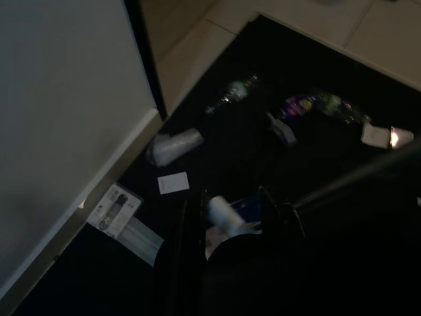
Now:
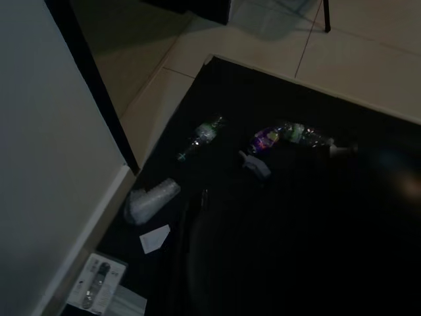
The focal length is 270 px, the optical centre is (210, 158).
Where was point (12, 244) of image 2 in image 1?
[44, 153]
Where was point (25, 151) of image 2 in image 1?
[61, 66]
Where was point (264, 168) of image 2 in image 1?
[290, 135]
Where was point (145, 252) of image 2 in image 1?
[161, 193]
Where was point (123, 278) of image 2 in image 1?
[138, 211]
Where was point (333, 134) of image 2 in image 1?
[372, 113]
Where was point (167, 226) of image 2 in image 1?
[184, 173]
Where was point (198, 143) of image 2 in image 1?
[228, 100]
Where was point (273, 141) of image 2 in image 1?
[305, 109]
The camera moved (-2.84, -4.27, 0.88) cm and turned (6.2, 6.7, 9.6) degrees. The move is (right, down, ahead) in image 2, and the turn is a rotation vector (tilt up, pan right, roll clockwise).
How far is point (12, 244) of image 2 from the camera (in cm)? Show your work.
In image 1: (44, 153)
Lens distortion: small
Without the rotation = (44, 153) rotated by (-6.2, -6.7, -9.6) degrees = (-1, 216)
Disparity in y = 216 - 244 = -28 px
Pixels from centre = 216 - 158 = 58 px
Depth = (focal length · move down - pixels from centre · move ahead) / disparity = (270 · (-4.27) - 58 · 0.88) / (-28) = (-1152.9 - 51.04) / (-28) = -1203.94 / (-28) = 43.0 cm
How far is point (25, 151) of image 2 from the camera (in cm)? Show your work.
In image 1: (61, 66)
Lens distortion: small
Without the rotation = (61, 66) rotated by (-6.2, -6.7, -9.6) degrees = (10, 121)
Disparity in y = 121 - 151 = -30 px
Pixels from centre = 121 - 158 = -37 px
Depth = (focal length · move down - pixels from centre · move ahead) / disparity = (270 · (-4.27) - (-37) · 0.88) / (-30) = (-1152.9 - (-32.56)) / (-30) = -1120.34 / (-30) = 37.3 cm
